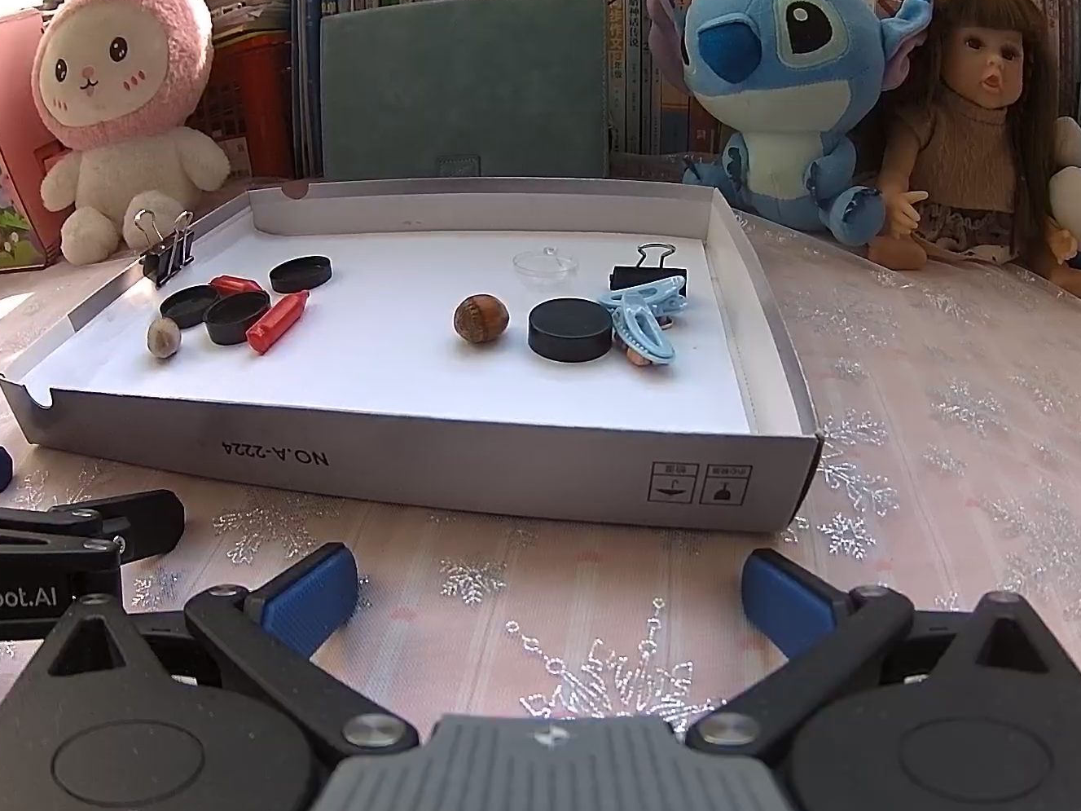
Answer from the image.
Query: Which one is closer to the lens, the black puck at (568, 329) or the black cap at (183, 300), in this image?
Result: the black puck
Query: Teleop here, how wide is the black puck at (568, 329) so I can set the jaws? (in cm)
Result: 3.2 cm
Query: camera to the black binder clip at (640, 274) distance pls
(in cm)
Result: 26.5 cm
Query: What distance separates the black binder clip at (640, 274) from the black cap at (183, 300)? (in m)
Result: 0.237 m
